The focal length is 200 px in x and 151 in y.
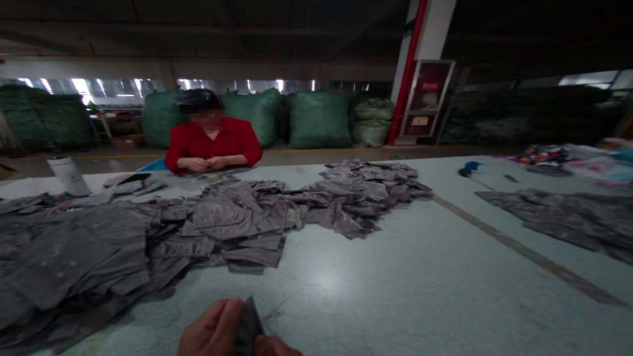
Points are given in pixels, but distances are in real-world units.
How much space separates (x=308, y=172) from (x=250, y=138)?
42.8 cm

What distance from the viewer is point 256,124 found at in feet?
14.191

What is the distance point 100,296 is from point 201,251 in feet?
0.583

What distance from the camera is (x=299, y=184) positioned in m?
0.969

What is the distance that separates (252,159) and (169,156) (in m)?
0.427

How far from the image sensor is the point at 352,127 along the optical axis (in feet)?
17.128

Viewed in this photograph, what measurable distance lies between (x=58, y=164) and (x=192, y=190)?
0.544m

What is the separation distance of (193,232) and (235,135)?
0.750m

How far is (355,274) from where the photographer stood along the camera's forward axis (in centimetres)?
49.1

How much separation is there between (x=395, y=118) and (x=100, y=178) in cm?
543.7

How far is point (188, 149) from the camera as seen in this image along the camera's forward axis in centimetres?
101.5

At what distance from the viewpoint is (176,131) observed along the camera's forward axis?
1.008 metres

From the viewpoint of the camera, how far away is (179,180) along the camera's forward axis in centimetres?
93.8

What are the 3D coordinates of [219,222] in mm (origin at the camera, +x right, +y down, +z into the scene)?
(-276, 164, 560)

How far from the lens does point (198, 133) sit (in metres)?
1.045

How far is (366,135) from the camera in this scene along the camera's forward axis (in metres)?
5.066

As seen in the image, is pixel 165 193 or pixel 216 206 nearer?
pixel 216 206

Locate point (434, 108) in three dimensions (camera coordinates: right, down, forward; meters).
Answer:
(2.950, -2.359, 5.252)

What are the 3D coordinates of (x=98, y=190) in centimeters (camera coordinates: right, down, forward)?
(-100.1, 7.5, 83.1)
